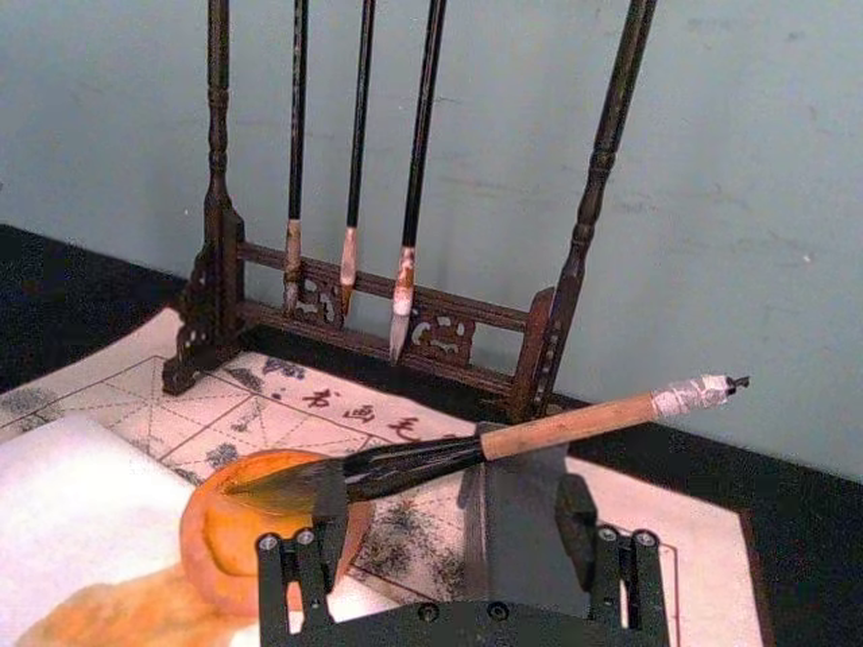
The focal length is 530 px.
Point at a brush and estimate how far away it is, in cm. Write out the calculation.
Location: (387, 471)
Edge pixels: (244, 503), (735, 391)
Size in pixels = sqrt((735 - 244)**2 + (503 - 391)**2) = 504 px
Actual size ~ 24.6 cm
Distance from the camera = focal length * actual size / size in pixels = 530 * 24.6 / 504 = 25.9 cm
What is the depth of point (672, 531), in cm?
31.8
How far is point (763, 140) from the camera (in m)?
0.347
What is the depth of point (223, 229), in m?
0.376
